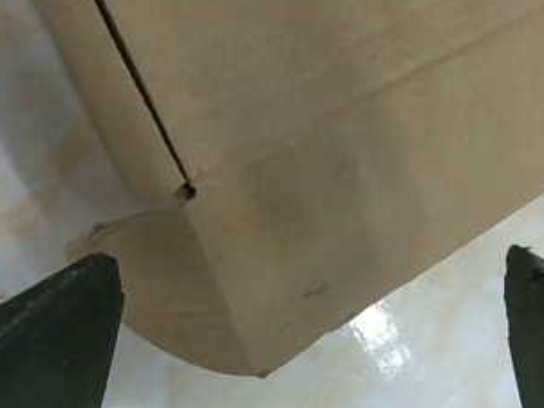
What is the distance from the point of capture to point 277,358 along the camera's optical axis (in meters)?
0.157

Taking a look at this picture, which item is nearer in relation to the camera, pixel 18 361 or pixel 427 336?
pixel 18 361

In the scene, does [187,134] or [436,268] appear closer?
[187,134]

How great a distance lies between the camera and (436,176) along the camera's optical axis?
0.552 ft

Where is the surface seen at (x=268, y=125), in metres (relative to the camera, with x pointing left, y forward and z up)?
(0.001, 0.153, 0.017)

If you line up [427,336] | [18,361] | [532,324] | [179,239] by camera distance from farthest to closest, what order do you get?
[427,336]
[179,239]
[532,324]
[18,361]

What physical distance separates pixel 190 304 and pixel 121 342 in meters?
0.044

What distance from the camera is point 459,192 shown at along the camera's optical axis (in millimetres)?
171

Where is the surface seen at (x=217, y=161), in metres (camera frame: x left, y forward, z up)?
(0.011, 0.149, 0.009)

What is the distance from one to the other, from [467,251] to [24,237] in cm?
13.8

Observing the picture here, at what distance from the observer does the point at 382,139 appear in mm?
163

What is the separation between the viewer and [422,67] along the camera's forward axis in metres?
0.166

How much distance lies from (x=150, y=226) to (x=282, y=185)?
0.030m

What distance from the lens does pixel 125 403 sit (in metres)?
0.195

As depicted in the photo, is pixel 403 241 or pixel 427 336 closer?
pixel 403 241

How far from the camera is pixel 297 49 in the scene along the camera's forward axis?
0.155 m

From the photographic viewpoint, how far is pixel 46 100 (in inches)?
7.33

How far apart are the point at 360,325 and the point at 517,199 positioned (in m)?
0.067

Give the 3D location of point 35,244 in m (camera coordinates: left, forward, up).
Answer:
(0.061, 0.186, -0.010)

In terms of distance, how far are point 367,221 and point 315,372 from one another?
0.233 feet

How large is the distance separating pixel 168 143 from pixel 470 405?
0.148 m

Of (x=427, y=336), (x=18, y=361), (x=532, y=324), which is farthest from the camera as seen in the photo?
(x=427, y=336)

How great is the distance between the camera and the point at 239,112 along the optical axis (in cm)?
15.0
